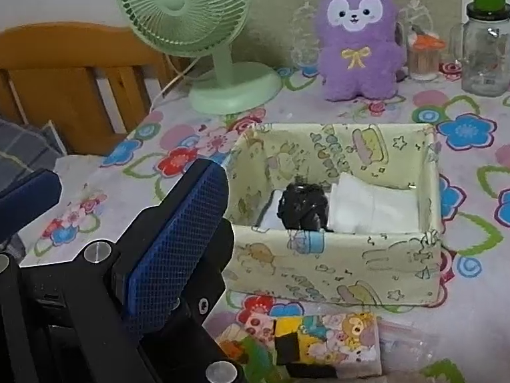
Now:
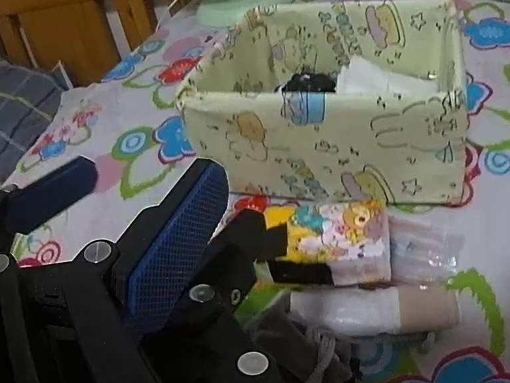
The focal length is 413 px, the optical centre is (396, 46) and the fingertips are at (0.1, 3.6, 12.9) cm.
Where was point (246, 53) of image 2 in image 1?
[246, 168]
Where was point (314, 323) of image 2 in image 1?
out of view
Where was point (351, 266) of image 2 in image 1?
[351, 367]
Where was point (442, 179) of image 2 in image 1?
[421, 290]
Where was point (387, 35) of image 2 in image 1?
[372, 154]
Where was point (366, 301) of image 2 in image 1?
out of view
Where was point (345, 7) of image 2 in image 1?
[334, 129]
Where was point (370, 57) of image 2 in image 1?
[357, 172]
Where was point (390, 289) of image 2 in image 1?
[380, 378]
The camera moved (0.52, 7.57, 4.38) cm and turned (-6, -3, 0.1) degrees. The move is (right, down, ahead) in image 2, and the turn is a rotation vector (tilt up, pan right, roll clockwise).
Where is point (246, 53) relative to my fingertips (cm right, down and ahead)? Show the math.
Same point in image 1: (246, 168)
Lens distortion: too large to triangulate
Estimated depth ≈ 35.3 cm
Right of the camera ≈ -13.4 cm
Down from the camera ≈ 0.7 cm
Offset = (right, down, depth) - fingertips = (-13.4, 0.7, 35.3) - (0.1, 3.6, 12.9) = (-13.5, -2.9, 22.4) cm
Would the fingertips close on that exact spot? no
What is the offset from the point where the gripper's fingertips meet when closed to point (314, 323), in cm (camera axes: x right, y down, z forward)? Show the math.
Same point in image 1: out of view, so can't triangulate
Estimated depth ≈ 18.0 cm
Right of the camera ≈ -4.4 cm
Down from the camera ≈ 14.7 cm
Offset = (right, down, depth) - fingertips = (-4.4, 14.7, 18.0) - (0.1, 3.6, 12.9) = (-4.5, 11.1, 5.1) cm
Would the fingertips close on that exact spot? no
